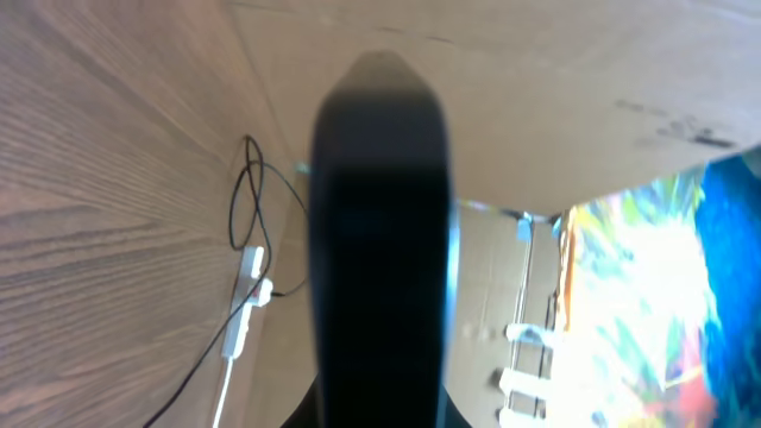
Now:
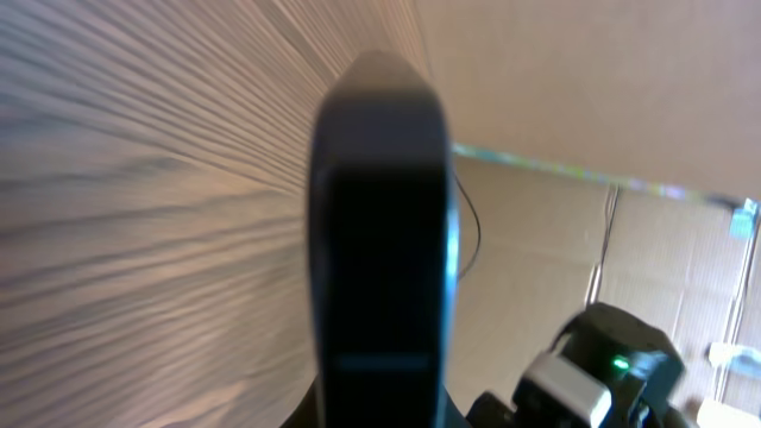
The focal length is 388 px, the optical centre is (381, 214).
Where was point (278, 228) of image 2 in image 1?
[95, 240]
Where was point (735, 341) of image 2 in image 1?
[522, 321]
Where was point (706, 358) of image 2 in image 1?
[505, 336]
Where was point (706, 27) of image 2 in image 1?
[460, 89]
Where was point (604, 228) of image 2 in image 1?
hidden
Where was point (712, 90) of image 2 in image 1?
[477, 132]
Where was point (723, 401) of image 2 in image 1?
[516, 368]
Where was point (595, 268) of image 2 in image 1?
hidden
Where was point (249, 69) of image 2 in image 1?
[60, 105]
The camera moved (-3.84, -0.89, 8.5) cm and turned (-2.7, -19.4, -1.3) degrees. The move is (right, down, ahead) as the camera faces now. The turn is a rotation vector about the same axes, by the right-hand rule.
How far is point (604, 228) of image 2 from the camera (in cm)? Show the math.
Match in image 1: hidden, so can't triangulate
Depth: about 98.5 cm
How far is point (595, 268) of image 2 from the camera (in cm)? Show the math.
Match in image 1: hidden, so can't triangulate
Depth: about 98.3 cm
